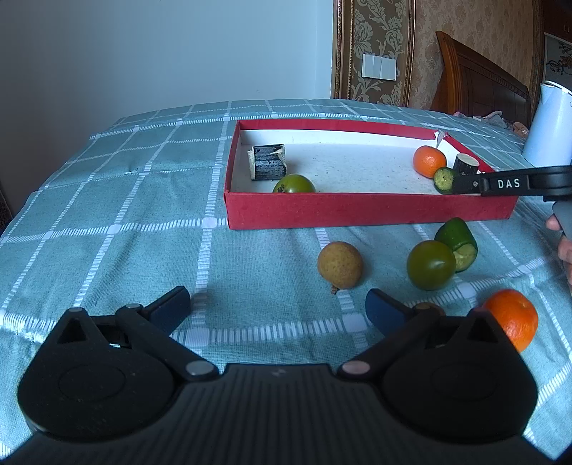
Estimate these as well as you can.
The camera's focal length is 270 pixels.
Say which is more distant from the camera: point (326, 185) or point (382, 203).
Answer: point (326, 185)
How far away does point (231, 250) sit from the point where this was shot? Round it. Write numbers in words.
Answer: nineteen centimetres
Point (74, 203) vs point (185, 324): is the first one farther from the camera? Write 1 for yes and 0 for no.
Answer: 1
What's the depth of point (386, 287) in this frame? Round it. Write numbers in words.
Answer: sixteen centimetres
How far is point (231, 250) to point (74, 203)? Round it. Write numbers in words.
Answer: twenty-one centimetres
From this vantage point, how far off is point (255, 127)? Round it. Write numbers in words.
Answer: thirty-three centimetres
How far is point (326, 185) from point (255, 127)? Round it. Write numbers in words.
Answer: fourteen centimetres
